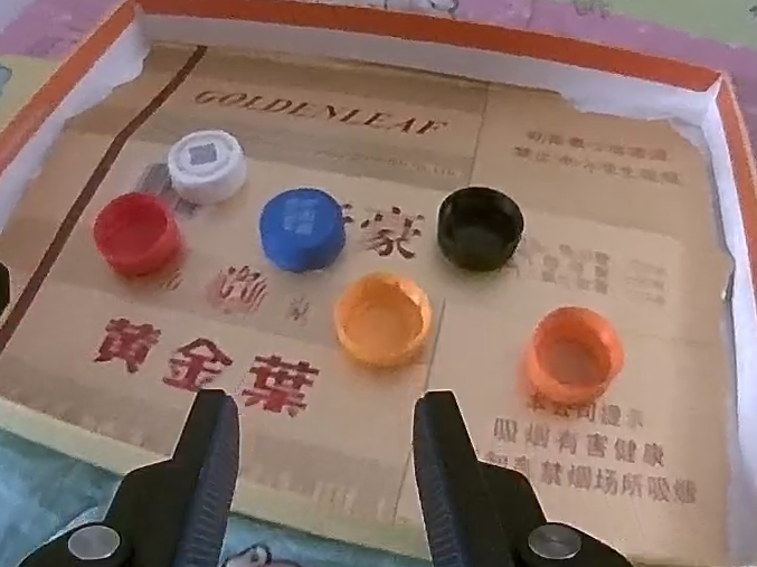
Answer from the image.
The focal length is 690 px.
**Is the red cap at column 134, row 229 too wide relative to a 5 cm gripper opening?**
Nope

**If the yellow-orange cap at column 384, row 311 stays put, which way does the red cap at column 134, row 229 go to reach it, right or left?**
right

